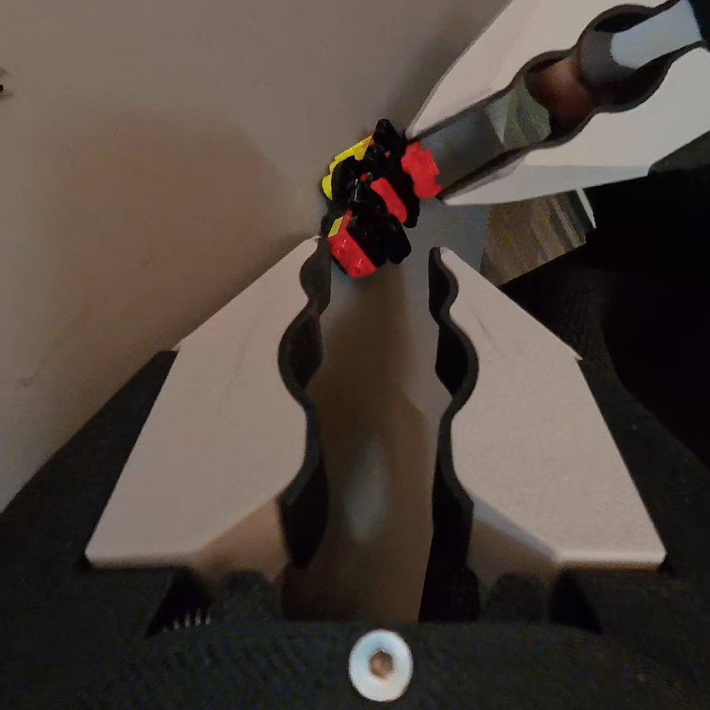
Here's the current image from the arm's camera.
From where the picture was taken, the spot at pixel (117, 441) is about 3.3 in away.
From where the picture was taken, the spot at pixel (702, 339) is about 9.4 in away.
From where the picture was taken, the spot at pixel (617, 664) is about 2.0 in away.
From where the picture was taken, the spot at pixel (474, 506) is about 2.8 in away.
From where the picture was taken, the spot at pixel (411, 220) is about 6.4 in away.
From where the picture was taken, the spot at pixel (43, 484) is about 3.0 in away.
